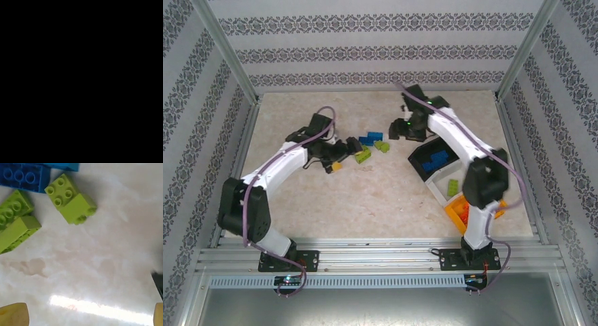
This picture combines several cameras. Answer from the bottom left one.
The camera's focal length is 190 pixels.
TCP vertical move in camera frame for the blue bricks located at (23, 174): up
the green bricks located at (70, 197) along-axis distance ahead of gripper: 14 centimetres
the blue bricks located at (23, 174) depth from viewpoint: 23 centimetres
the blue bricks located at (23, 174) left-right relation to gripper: left
